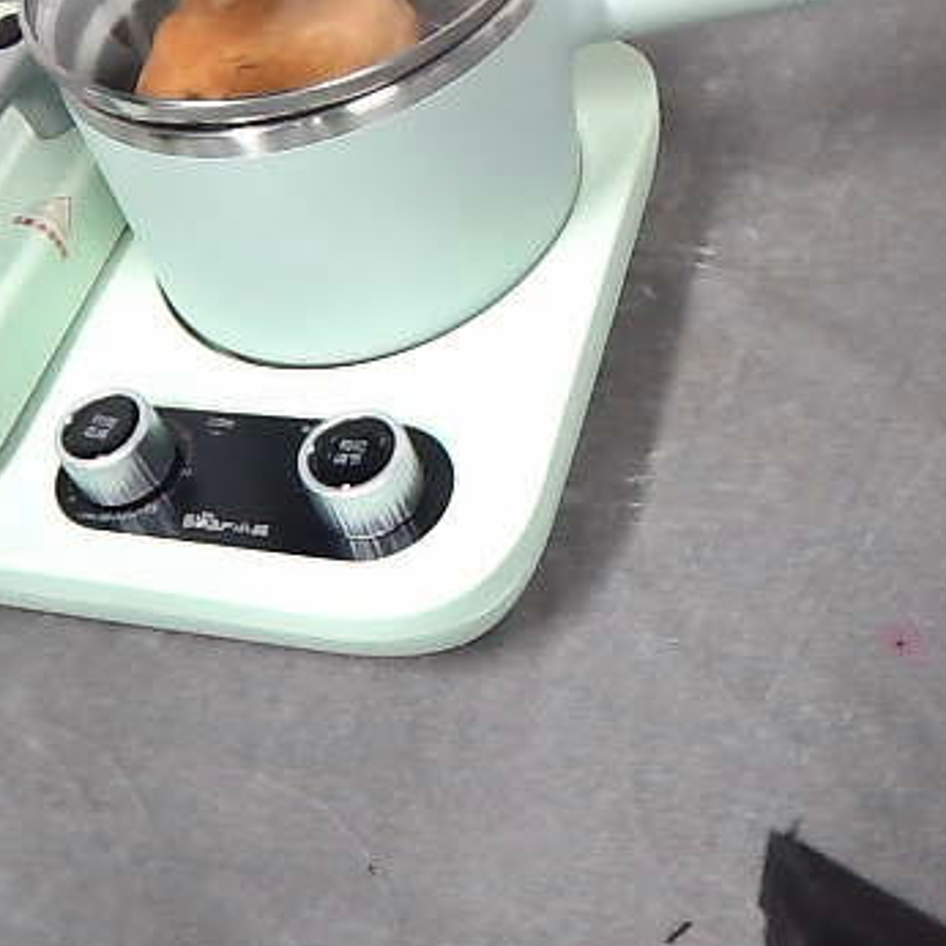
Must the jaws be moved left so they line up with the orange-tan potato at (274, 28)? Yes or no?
yes
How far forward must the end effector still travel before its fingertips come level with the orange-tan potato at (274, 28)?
Roughly 28.7 cm.
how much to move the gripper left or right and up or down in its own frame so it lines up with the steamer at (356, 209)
Move 0.2 cm right and 4.6 cm up.
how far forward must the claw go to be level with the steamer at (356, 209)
25.7 cm or so.
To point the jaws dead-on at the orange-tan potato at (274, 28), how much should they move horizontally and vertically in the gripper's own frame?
You'd move 2.2 cm left and 9.3 cm up.
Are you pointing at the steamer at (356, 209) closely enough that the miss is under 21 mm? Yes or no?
no
